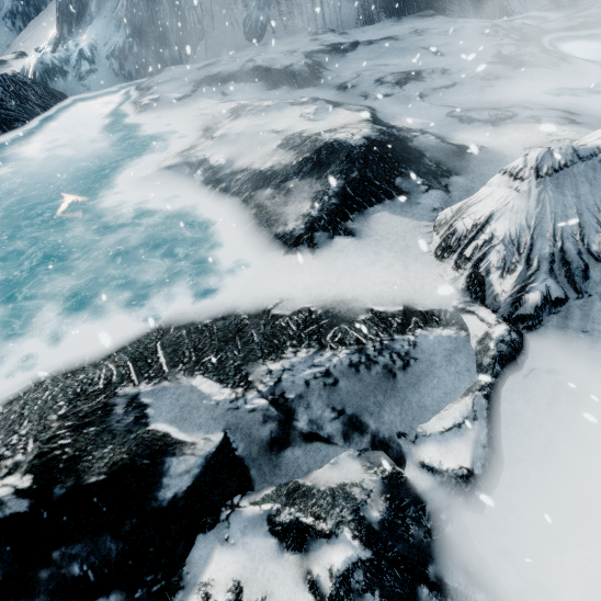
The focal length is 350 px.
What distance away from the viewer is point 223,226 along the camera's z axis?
6601 mm

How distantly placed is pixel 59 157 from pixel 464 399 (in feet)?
41.5

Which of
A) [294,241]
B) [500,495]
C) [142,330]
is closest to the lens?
[500,495]

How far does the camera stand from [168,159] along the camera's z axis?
8847 millimetres

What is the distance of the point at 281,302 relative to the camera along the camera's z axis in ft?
15.7

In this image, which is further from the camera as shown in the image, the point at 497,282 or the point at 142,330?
the point at 142,330

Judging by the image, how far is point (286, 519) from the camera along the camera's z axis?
8.29 feet

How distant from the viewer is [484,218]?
183 inches

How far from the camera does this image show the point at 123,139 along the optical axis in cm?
1093

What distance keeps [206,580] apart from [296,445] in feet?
3.75

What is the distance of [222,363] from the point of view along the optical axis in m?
3.70

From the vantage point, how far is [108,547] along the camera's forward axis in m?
2.40

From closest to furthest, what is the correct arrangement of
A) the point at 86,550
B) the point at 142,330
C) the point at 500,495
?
the point at 86,550 < the point at 500,495 < the point at 142,330

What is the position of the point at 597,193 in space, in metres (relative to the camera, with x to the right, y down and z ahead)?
(3.70, -1.33, 4.42)

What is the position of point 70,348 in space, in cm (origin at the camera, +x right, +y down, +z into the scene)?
(-315, 66, 479)

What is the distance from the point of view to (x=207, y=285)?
5.52m

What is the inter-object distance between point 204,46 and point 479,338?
64.0 feet

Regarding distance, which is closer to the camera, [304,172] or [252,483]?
[252,483]

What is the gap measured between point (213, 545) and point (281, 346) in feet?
6.28

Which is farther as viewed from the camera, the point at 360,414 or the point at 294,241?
the point at 294,241

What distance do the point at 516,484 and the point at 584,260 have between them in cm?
269

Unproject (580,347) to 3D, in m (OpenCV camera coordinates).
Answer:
(3.09, 0.52, 3.86)

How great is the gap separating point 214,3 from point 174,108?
32.2 feet
